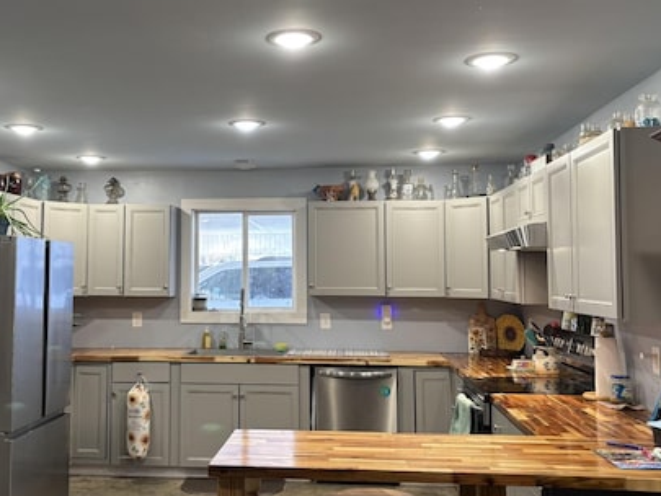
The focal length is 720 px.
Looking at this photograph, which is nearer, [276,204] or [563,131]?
[563,131]

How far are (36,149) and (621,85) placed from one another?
12.3 feet

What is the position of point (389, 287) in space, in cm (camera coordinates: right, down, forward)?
(45, 31, 566)

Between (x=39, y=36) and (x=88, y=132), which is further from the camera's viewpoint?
(x=88, y=132)

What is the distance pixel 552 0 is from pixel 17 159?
437 cm

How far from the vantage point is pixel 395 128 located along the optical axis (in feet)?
14.6

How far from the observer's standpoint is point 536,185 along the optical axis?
4091 mm

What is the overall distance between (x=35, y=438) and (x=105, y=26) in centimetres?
246

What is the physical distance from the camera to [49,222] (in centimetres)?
554

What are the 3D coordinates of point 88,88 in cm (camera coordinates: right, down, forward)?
(-116, -77, 337)

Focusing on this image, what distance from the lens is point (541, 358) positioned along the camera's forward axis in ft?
15.5

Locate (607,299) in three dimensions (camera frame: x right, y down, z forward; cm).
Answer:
(110, 20, 302)

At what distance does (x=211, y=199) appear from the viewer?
6.02m

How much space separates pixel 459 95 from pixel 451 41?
881mm

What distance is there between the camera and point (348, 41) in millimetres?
2776

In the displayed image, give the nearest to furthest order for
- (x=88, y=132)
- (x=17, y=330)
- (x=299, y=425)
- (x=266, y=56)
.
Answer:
(x=266, y=56)
(x=17, y=330)
(x=88, y=132)
(x=299, y=425)

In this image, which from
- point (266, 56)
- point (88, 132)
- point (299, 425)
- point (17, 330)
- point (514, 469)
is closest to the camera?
point (514, 469)

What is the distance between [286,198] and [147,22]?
140 inches

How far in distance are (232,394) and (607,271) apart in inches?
121

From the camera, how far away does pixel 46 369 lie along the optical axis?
4074 mm

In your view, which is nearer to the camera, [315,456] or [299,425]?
[315,456]

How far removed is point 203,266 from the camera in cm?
607

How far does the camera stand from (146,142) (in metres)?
4.75
